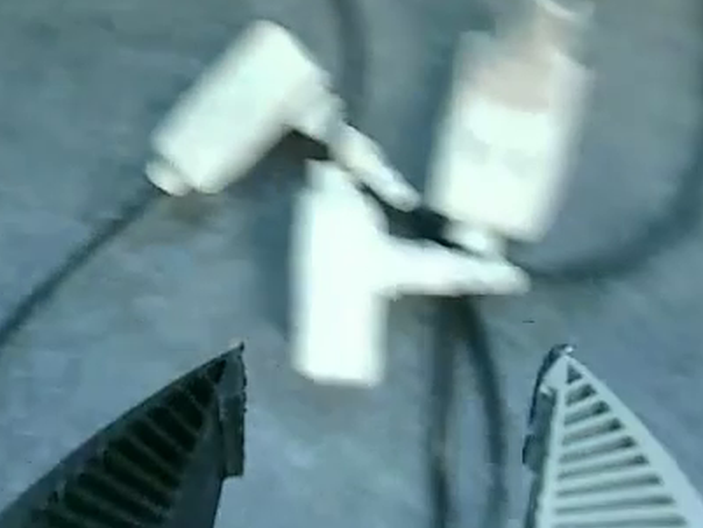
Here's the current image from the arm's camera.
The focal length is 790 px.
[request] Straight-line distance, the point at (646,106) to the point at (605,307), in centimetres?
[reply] 6.0
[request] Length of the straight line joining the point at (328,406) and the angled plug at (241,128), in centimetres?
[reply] 8.9
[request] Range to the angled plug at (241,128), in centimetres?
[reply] 22.0
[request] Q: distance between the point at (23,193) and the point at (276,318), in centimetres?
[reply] 9.6
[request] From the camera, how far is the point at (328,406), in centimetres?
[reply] 24.5
